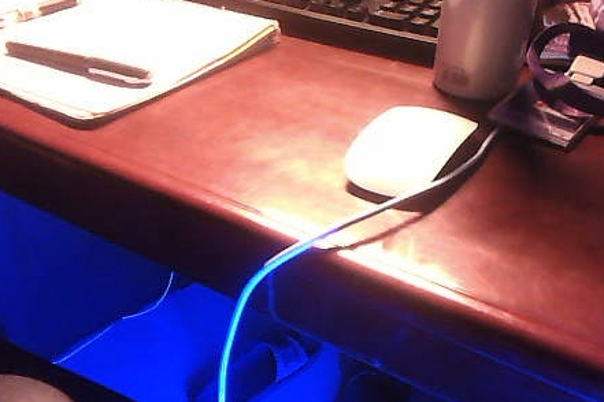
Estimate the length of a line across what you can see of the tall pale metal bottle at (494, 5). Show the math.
Actual span ~ 6.5 cm
Edge pixels: (442, 0), (535, 10)
Span in pixels = sqrt((535 - 442)**2 + (10 - 0)**2) = 94 px
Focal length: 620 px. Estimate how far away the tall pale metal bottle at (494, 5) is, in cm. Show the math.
Depth = focal length * actual span / span in pixels = 620 * 6.5 / 94 = 42.9 cm
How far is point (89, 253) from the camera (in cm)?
116.7
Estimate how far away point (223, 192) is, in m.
0.365
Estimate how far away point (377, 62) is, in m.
0.530
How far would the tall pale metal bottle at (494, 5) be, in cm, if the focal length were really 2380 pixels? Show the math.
Depth = focal length * actual span / span in pixels = 2380 * 6.5 / 94 = 164.6 cm
